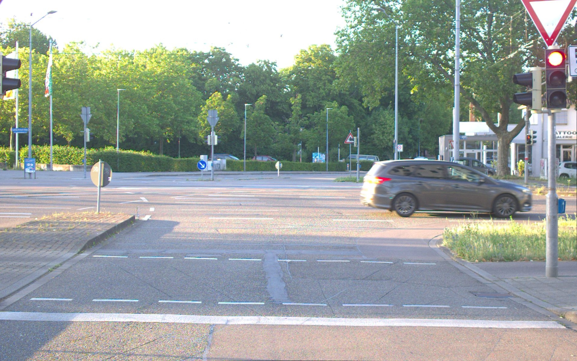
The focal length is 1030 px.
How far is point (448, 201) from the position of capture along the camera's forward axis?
87.3ft

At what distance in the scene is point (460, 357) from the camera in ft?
27.9

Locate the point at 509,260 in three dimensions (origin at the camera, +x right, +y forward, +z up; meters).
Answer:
(3.55, 16.40, -1.32)

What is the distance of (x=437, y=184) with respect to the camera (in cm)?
2658

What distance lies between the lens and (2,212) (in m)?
25.5

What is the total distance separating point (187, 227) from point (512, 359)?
14.5 m

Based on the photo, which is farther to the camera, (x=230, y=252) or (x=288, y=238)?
(x=288, y=238)

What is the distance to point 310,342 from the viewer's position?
910 cm

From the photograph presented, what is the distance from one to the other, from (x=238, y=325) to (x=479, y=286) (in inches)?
190

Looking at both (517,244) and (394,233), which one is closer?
(517,244)

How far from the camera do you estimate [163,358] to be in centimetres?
825

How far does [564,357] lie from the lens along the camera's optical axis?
853 centimetres

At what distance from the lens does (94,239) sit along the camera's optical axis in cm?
1724

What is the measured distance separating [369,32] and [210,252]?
54583 mm

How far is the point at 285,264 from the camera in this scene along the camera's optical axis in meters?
15.5

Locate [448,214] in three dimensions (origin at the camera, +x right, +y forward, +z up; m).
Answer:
(4.32, 27.51, -1.01)

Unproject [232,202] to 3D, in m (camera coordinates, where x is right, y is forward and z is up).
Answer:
(-1.65, 31.21, -0.76)

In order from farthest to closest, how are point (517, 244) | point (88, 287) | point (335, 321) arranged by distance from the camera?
point (517, 244) > point (88, 287) > point (335, 321)

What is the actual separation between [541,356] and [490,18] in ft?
199

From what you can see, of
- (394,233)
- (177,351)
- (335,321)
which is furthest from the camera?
(394,233)

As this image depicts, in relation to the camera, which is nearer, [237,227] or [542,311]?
[542,311]

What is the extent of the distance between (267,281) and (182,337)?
439 cm

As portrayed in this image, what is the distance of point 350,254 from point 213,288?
4874 millimetres
